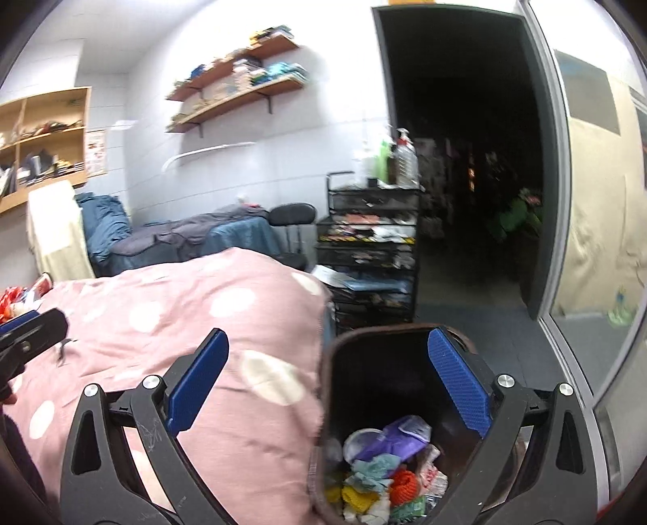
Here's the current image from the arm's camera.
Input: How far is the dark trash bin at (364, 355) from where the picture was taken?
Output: Approximately 36.5cm
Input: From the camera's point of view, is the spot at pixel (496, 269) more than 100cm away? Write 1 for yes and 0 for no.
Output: 1
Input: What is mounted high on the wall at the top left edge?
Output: Cabinet
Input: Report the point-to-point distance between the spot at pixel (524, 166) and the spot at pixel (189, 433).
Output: Approximately 311.2cm
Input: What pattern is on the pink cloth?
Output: Dots
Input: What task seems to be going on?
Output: A pair of grippers seems to be tidying up and putting trash in a bin.
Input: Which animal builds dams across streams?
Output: The beaver
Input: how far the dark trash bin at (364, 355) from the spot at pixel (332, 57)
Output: Approximately 155.4cm
